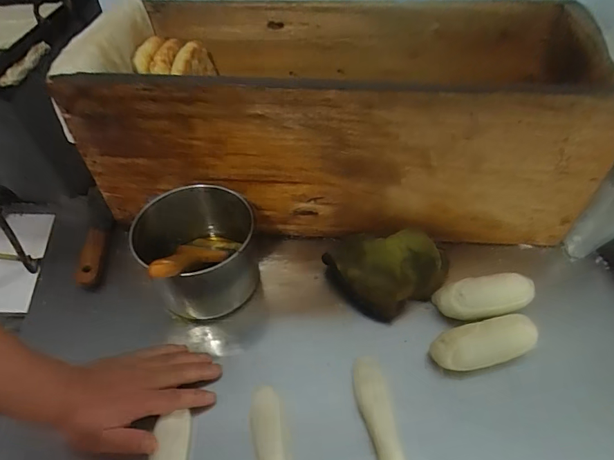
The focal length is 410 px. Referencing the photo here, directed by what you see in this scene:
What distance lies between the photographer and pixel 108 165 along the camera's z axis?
516 millimetres

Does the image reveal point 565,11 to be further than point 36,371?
Yes

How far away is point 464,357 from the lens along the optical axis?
0.454 meters

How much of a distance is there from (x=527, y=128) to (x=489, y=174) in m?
0.068

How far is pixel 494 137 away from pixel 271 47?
1.165 ft

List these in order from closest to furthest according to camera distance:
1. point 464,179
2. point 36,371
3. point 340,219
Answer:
point 36,371 → point 464,179 → point 340,219

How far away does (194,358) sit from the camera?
0.464 metres

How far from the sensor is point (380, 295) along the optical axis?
0.518 m

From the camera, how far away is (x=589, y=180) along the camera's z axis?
1.640 ft

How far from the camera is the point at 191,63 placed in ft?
1.920

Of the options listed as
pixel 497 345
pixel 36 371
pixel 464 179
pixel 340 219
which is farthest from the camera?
pixel 340 219

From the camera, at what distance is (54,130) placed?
72.7 centimetres

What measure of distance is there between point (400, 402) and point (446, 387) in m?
0.057

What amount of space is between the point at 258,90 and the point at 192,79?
71 millimetres

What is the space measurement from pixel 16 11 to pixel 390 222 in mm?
816

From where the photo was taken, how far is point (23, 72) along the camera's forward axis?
711mm

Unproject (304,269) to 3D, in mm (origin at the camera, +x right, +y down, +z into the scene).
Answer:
(-4, 64, 667)

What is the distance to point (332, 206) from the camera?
55.3 cm

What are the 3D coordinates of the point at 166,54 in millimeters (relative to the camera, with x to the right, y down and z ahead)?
(-189, -236, 558)

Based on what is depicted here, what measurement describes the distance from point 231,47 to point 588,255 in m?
0.595

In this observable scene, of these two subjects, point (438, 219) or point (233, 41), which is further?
point (233, 41)

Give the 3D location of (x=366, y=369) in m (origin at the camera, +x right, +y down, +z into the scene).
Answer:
(0.067, 0.156, 0.450)

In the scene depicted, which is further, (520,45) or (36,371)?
(520,45)
